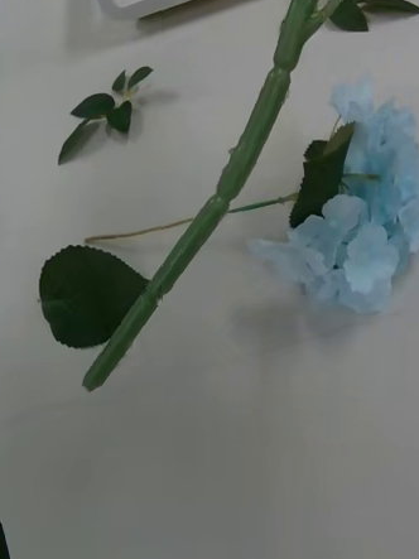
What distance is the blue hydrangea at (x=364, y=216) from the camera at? 34.4 centimetres
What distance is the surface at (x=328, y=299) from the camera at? 39.0 centimetres
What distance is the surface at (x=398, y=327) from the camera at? 36.5 centimetres
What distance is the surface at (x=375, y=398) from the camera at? 34.2 centimetres
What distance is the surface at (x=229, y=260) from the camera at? 43.5 centimetres
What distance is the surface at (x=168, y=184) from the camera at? 50.3 centimetres
